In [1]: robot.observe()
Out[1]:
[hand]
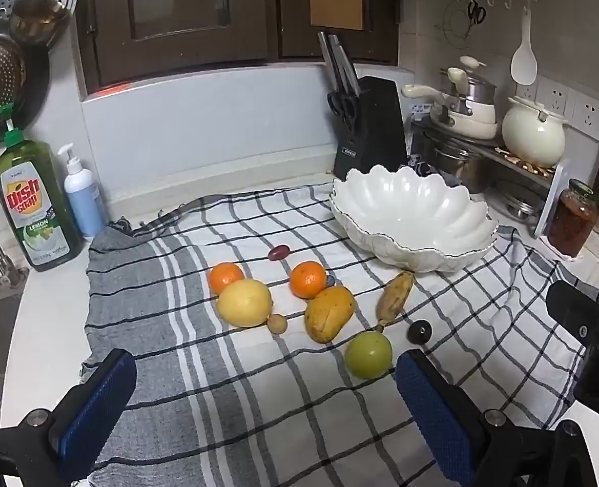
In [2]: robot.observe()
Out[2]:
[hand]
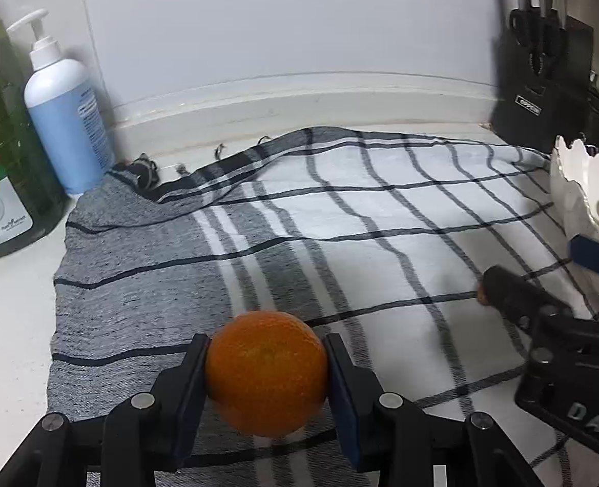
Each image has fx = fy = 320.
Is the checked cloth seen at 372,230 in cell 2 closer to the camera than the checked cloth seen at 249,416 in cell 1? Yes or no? Yes
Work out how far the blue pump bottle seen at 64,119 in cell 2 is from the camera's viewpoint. 0.186 m
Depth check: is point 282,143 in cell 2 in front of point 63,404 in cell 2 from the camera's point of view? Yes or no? No
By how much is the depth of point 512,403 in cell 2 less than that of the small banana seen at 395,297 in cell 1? 0.238 m
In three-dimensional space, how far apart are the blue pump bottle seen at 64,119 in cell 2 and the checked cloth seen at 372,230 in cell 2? 0.259 m
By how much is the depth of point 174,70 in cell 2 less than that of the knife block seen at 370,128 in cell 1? 0.338 m
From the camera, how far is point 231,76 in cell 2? 0.287 m
